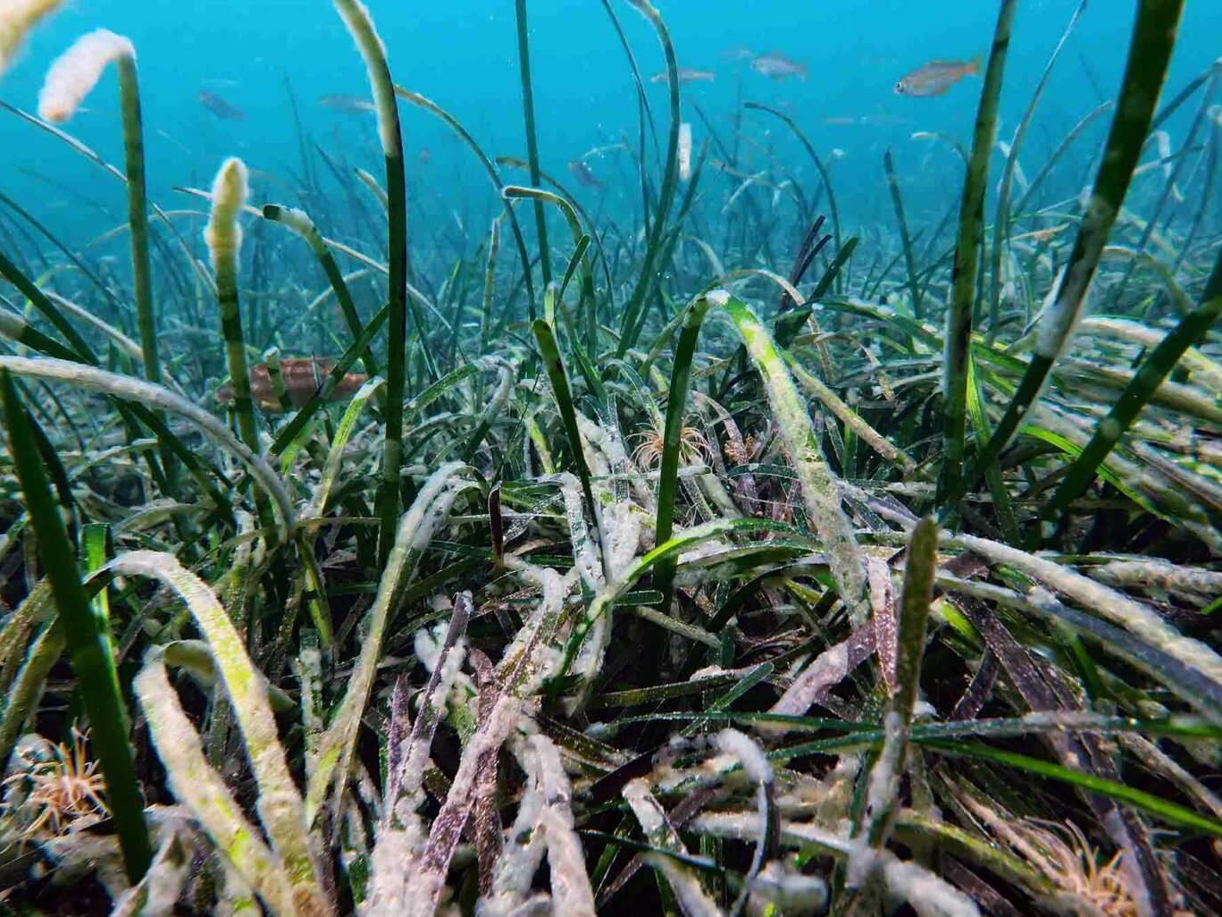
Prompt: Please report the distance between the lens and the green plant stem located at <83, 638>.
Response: The camera is separated from the green plant stem located at <83, 638> by 18.8 cm.

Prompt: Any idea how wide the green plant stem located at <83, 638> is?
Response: A grasp on the green plant stem located at <83, 638> requires a jaw opening of about 1.1 cm.

